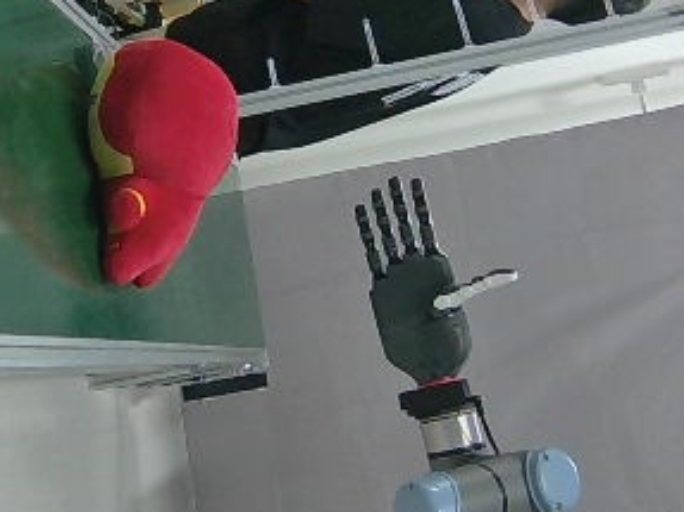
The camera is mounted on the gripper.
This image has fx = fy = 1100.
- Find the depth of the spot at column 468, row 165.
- 1.76 m.
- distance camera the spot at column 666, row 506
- 1.69 m.
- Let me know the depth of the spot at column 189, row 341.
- 1.05 m.
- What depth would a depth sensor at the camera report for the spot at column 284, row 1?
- 2.00 m.
